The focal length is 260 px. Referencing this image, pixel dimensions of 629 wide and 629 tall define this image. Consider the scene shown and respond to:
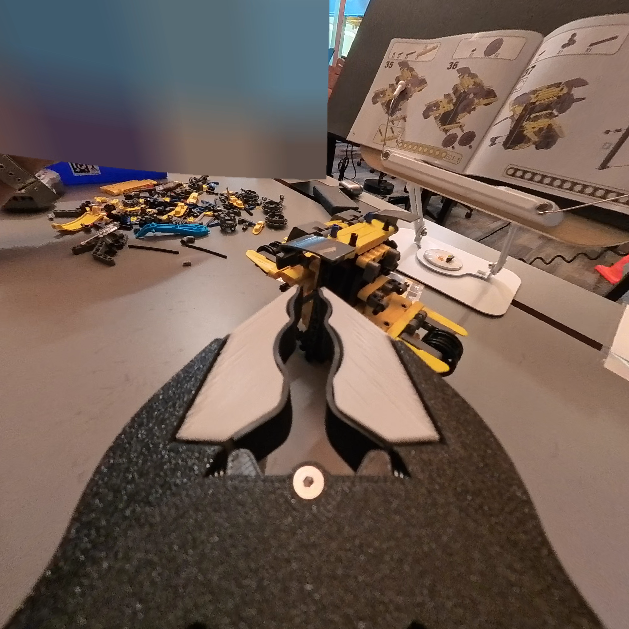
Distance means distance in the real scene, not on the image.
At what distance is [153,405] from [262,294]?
25.5 centimetres

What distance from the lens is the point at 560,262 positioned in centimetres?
238.4

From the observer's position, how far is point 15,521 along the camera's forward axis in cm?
14.5

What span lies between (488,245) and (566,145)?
8.808 ft

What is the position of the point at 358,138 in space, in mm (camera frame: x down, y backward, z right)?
(-256, -383, 64)

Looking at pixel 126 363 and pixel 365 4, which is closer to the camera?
pixel 126 363

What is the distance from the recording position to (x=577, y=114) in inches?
9.03

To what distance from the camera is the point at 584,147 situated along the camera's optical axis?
0.752ft

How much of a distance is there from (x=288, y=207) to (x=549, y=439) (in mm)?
518

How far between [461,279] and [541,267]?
253.7cm

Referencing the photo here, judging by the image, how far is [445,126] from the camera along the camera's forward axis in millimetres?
304

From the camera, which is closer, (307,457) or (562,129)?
(307,457)

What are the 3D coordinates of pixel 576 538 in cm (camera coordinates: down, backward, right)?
(14.8, -17.4, 17.3)

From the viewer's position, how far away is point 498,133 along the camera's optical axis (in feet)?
0.89

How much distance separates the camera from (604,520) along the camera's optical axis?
184mm

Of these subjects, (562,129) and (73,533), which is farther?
(562,129)

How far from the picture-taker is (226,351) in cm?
9.0
